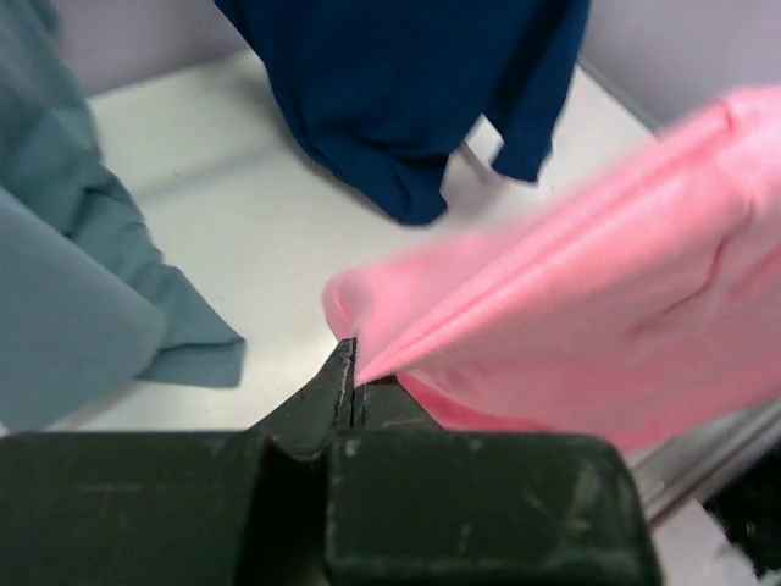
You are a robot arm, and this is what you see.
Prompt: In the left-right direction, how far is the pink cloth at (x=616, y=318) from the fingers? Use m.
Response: 0.071 right

